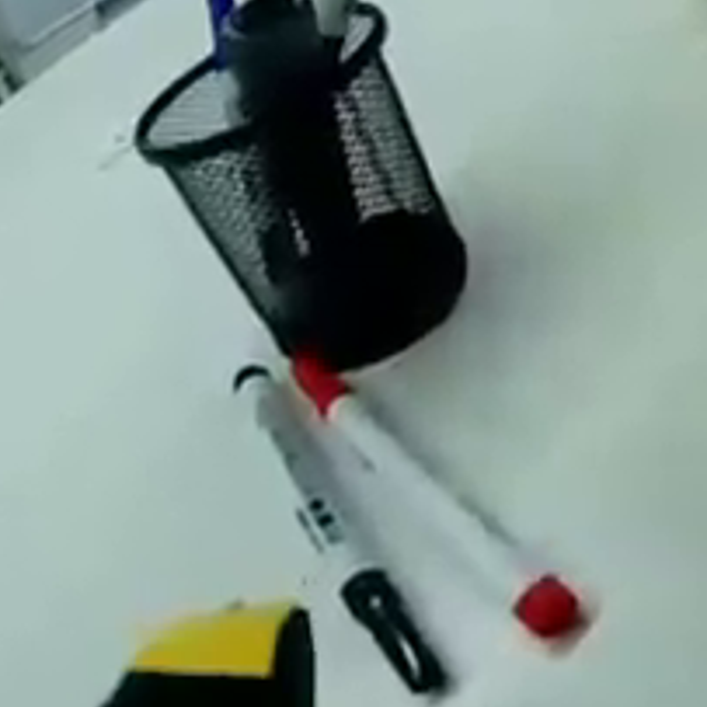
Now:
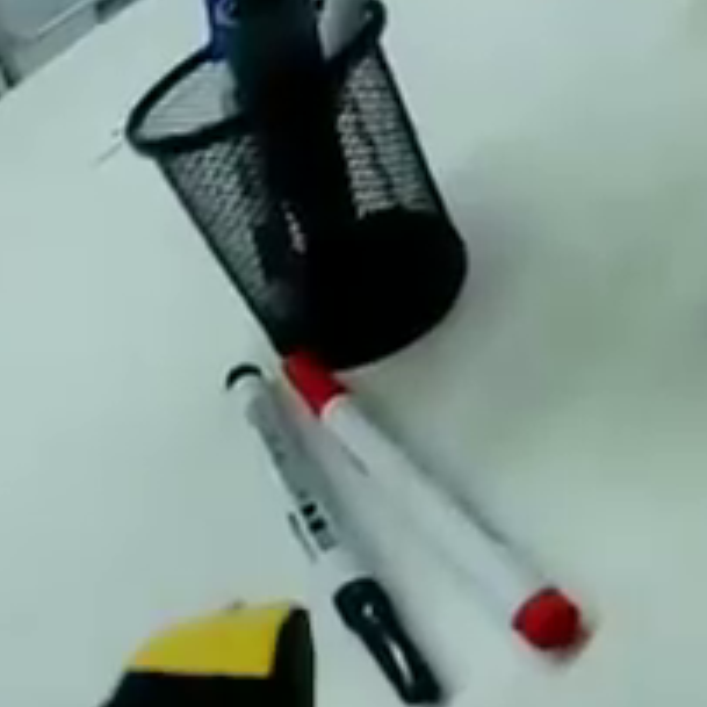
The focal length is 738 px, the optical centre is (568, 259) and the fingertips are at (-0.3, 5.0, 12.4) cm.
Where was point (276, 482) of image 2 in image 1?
[284, 478]
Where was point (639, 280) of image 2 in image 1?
[644, 279]
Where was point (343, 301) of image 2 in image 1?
[346, 302]
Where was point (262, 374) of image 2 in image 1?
[269, 375]
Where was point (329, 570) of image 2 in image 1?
[336, 564]
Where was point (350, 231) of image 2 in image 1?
[353, 235]
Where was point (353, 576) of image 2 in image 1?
[360, 569]
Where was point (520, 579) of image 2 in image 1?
[522, 571]
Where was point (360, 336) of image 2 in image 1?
[364, 336]
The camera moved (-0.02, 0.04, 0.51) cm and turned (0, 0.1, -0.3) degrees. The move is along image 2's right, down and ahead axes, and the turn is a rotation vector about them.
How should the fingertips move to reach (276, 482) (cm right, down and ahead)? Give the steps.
Match in image 1: (284, 478)
Lens distortion: too large to triangulate
Estimated depth ~ 18.9 cm
Right of the camera ~ -8.2 cm
Down from the camera ~ 6.2 cm
Offset = (right, down, depth) - fingertips = (-8.2, 6.2, 18.9) - (-0.3, 5.0, 12.4) = (-7.9, 1.2, 6.5) cm
If I closed now, would that point be between the fingertips? no
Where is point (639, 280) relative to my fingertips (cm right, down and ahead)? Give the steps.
Match in image 1: (644, 279)
Lens distortion: small
With the camera's turn undone = (644, 279) rotated by (0, -0.1, 0.3) degrees = (643, 279)
Shift in x = 643 - 639 = 4 px, too small to triangulate
Estimated depth ~ 23.7 cm
Right of the camera = (x - centre x) * depth / focal length = (639 - 568) * 23.7 / 738 = 2.3 cm
Down from the camera = (y - centre y) * depth / focal length = (280 - 259) * 23.7 / 738 = 0.7 cm
Offset = (right, down, depth) - fingertips = (2.3, 0.7, 23.7) - (-0.3, 5.0, 12.4) = (2.6, -4.3, 11.3) cm
If I closed now, would that point be between the fingertips? no
